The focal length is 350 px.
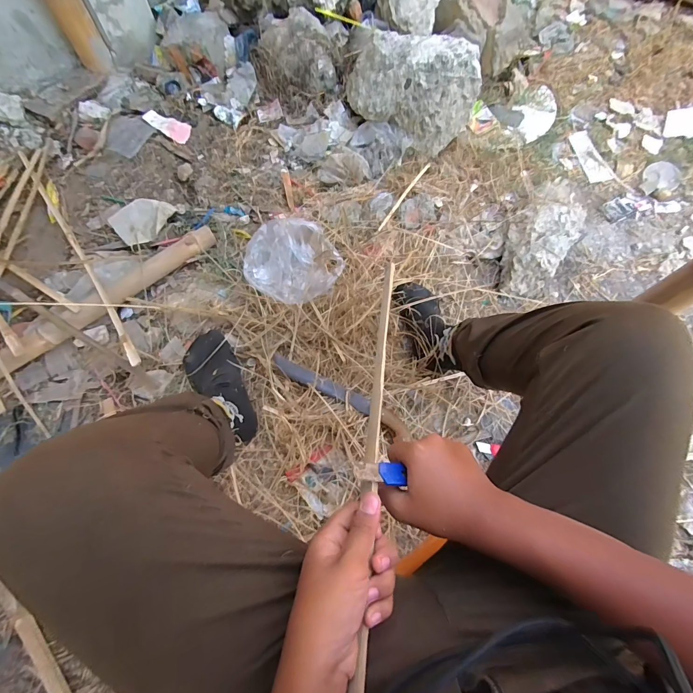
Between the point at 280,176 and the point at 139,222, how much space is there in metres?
0.378

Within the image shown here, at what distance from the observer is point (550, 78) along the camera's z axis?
3.606 ft

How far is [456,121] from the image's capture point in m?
0.938

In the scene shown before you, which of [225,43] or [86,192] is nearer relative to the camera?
[86,192]

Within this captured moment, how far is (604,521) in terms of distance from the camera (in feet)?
1.128

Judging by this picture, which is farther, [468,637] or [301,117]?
[301,117]

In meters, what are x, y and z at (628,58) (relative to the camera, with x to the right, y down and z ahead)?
(0.910, -0.928, 1.130)

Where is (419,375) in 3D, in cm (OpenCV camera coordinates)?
(15.2, 6.1, 73.4)

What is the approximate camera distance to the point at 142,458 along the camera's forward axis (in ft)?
0.943

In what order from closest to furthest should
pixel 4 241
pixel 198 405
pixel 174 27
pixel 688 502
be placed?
pixel 198 405 < pixel 688 502 < pixel 4 241 < pixel 174 27

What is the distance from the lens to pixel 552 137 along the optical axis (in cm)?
103.9

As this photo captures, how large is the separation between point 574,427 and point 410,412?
420mm

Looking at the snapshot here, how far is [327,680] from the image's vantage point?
0.242m

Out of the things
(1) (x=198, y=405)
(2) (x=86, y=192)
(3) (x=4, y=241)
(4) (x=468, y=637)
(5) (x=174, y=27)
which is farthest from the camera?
(5) (x=174, y=27)

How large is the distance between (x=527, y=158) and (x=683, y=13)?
0.787m

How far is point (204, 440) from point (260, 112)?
0.988 meters

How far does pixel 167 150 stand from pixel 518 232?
95.6cm

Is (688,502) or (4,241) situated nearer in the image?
(688,502)

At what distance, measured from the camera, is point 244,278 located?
0.801m

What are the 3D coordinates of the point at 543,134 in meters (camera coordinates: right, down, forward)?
(0.579, -0.626, 1.033)

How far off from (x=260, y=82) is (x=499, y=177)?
0.751 meters

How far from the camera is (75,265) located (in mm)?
824

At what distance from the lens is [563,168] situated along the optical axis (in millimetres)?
1015
